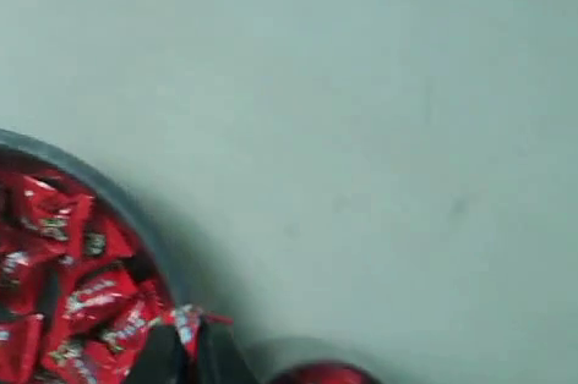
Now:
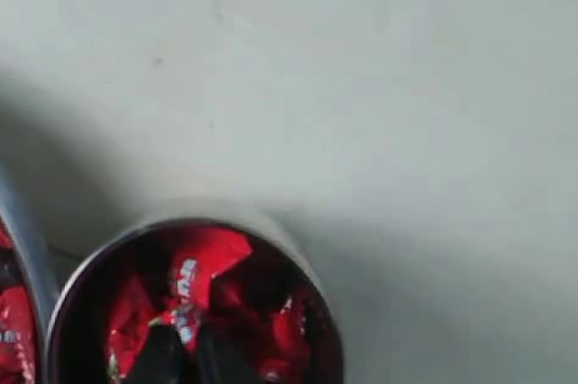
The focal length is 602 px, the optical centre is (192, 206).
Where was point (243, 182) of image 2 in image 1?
[332, 331]
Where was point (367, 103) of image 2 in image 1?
[429, 296]
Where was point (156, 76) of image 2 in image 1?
[285, 242]
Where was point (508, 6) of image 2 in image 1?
[533, 253]
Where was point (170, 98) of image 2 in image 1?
[292, 259]
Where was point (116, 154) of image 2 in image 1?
[246, 290]
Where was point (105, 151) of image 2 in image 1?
[239, 286]
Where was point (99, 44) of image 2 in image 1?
[251, 211]
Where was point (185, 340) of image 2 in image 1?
on the gripper
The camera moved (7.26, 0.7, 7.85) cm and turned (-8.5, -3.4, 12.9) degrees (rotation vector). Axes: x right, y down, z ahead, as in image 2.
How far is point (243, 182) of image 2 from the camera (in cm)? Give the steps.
In image 1: (332, 331)
Lens distortion: small
With the camera's turn undone = (332, 331) rotated by (8.5, 3.4, -12.9) degrees = (382, 204)
Shift in x = 382 - 243 = 139 px
Pixels from centre = 382 - 192 = 190 px
Depth = (focal length × move right - pixels from centre × move ahead) / shift = (602 × 7.26 - 190 × 7.85) / 139 = (4370.52 - 1491.5) / 139 = 2879.02 / 139 = 20.7 cm
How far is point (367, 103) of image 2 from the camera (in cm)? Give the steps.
In image 1: (429, 296)
Lens distortion: small
With the camera's turn undone = (429, 296) rotated by (8.5, 3.4, -12.9) degrees = (474, 148)
Shift in x = 474 - 367 = 107 px
Pixels from centre = 474 - 192 = 282 px
Depth = (focal length × move right - pixels from centre × move ahead) / shift = (602 × 7.26 - 282 × 7.85) / 107 = (4370.52 - 2213.7) / 107 = 2156.82 / 107 = 20.2 cm
